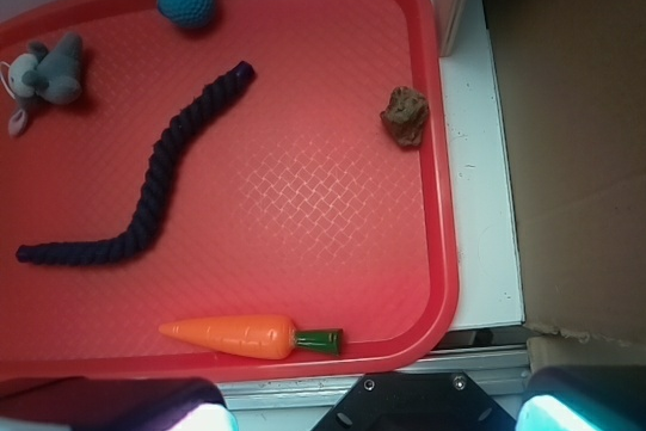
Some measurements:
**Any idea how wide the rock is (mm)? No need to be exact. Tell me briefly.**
Best guess: 28 mm.

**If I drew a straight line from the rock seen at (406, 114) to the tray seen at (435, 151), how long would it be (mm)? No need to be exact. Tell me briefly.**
Roughly 32 mm.

